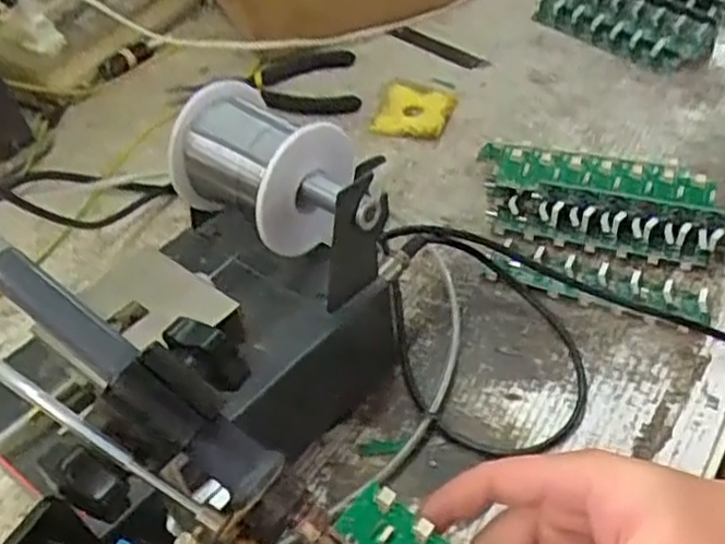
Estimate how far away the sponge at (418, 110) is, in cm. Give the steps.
Opposite edges: (378, 106), (450, 118)
True size ≈ 5.6 cm
Size in pixels = √((450 - 378)² + (118 - 106)²) = 73 px
Focal length ≈ 760 px
Depth = focal length · true size / size in pixels = 760 · 5.6 / 73 = 58.3 cm
